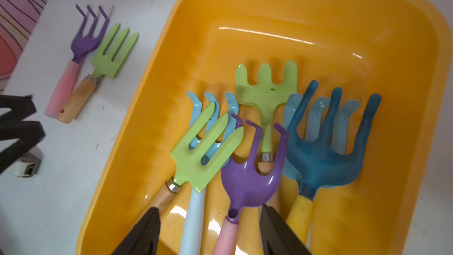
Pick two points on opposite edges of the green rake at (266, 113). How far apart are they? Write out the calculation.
Real size ≈ 10.7 cm
Endpoints: (266, 63), (267, 159)
Size in pixels = √((267 - 266)² + (159 - 63)²) = 96 px
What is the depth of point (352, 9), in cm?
17.5
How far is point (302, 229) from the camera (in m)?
0.164
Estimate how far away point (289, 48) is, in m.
0.235
